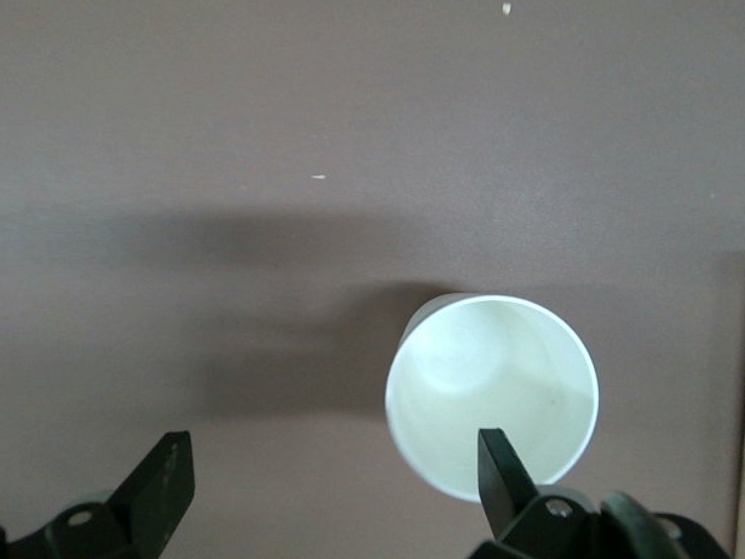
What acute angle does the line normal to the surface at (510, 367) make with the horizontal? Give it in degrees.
~27 deg
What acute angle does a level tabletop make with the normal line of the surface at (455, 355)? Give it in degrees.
~87 deg
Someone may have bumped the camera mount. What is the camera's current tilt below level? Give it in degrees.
~84 deg
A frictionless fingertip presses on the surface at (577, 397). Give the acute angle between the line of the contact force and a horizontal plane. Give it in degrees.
~7 deg
